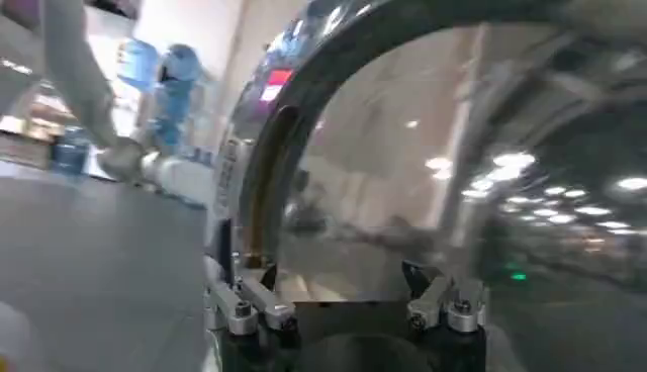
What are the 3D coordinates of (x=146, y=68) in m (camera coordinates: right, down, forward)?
(-1.341, -0.919, 2.456)

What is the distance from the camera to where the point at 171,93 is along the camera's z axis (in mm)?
2410

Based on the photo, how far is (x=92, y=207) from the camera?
1718 mm

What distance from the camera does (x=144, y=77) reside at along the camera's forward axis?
96.98 inches

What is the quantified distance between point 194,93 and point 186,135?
32.5cm

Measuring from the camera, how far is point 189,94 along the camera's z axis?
246.1 cm

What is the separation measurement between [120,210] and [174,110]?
0.931m

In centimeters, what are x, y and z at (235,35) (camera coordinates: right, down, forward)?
(-74.3, -125.9, 267.7)

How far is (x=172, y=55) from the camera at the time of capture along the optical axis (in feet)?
7.821

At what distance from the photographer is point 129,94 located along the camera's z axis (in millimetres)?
2506

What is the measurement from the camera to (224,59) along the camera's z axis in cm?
266.9

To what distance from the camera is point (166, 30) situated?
257.0 centimetres

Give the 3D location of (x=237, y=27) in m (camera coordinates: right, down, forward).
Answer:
(-0.723, -1.317, 2.663)

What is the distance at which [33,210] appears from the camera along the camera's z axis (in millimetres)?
1428

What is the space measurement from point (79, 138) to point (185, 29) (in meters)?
1.130
